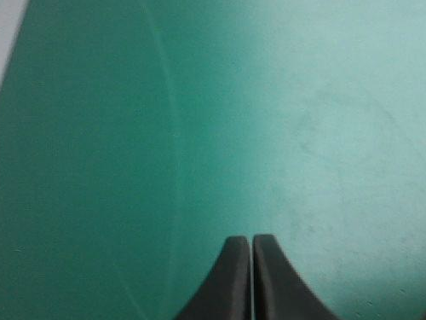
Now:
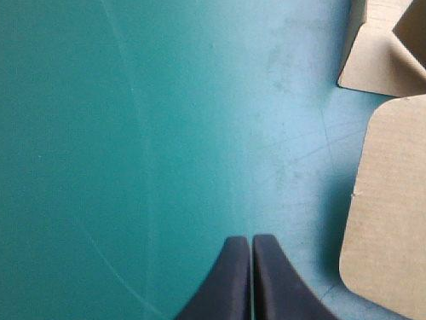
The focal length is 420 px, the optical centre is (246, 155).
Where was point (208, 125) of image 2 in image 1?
[236, 174]
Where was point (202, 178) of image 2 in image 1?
[224, 221]
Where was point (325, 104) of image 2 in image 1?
[344, 169]
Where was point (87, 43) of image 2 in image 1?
[141, 90]
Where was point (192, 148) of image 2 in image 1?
[219, 192]
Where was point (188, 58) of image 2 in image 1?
[227, 113]
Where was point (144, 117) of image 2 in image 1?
[180, 159]
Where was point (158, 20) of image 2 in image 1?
[205, 78]
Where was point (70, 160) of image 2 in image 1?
[109, 188]
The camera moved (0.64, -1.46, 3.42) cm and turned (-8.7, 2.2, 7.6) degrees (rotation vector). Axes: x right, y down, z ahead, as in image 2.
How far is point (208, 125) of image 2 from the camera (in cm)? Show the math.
Match in image 1: (236, 174)
Lens distortion: small
Without the rotation = (236, 174) rotated by (8.7, -2.2, -7.6) degrees = (218, 112)
Parallax in y = 112 - 125 = -13 px
Pixels from centre = 112 - 155 = -43 px
Depth = (focal length * move down - pixels from centre * move ahead) / parallax = (420 * (-1.46) - (-43) * 3.42) / (-13) = (-613.2 - (-147.06)) / (-13) = -466.14 / (-13) = 35.9 cm
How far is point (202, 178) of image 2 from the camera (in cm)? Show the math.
Match in image 1: (224, 221)
Lens distortion: small
Without the rotation = (224, 221) rotated by (8.7, -2.2, -7.6) degrees = (213, 160)
Parallax in y = 160 - 178 = -18 px
Pixels from centre = 160 - 155 = 5 px
Depth = (focal length * move down - pixels from centre * move ahead) / parallax = (420 * (-1.46) - 5 * 3.42) / (-18) = (-613.2 - 17.1) / (-18) = -630.3 / (-18) = 35.0 cm
